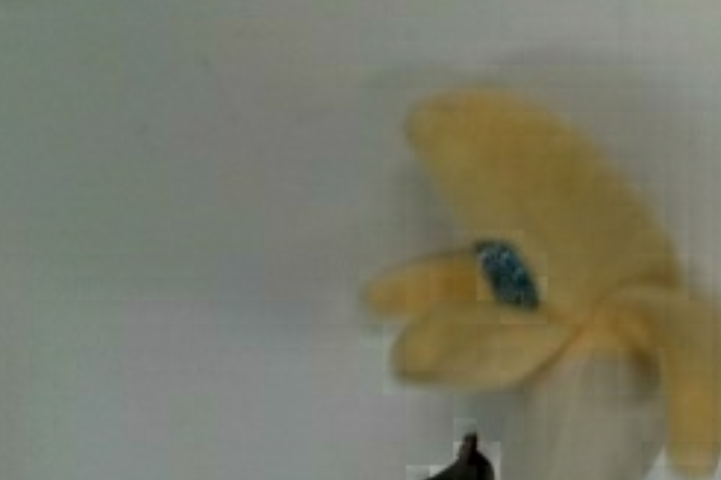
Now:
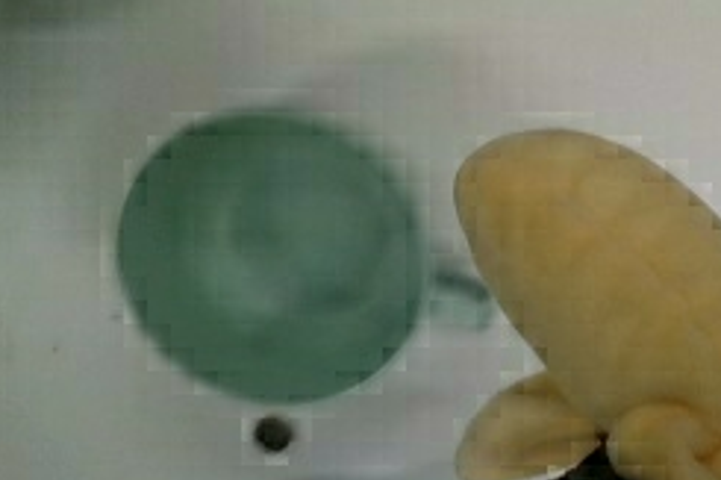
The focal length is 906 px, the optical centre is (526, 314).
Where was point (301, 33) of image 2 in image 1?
out of view
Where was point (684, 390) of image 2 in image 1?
moved
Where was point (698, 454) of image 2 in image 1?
moved
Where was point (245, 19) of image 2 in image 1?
out of view
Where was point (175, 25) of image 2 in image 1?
out of view
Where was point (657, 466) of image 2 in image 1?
moved
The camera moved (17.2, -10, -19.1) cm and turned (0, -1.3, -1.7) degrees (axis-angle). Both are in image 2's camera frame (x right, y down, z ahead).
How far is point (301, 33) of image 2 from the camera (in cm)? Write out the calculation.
Same point in image 1: out of view, so can't triangulate
Depth by eye ~ 43.5 cm
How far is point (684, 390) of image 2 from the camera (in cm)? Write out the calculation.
Same point in image 1: it moved, so can't triangulate
Depth by eye ~ 15.8 cm
